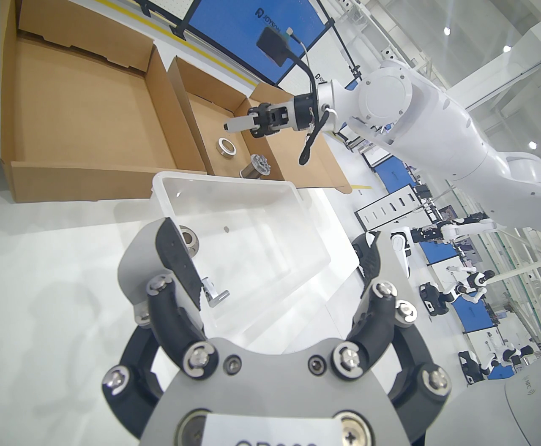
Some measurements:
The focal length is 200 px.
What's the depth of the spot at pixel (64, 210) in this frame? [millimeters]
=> Roughly 235 millimeters
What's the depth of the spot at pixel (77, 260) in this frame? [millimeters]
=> Roughly 223 millimeters
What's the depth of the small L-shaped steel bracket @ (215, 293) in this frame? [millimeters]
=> Roughly 310 millimeters
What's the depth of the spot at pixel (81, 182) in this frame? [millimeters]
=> Roughly 221 millimeters
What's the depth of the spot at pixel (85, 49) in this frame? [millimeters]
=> Roughly 319 millimeters
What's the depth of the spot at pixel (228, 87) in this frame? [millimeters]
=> Roughly 521 millimeters
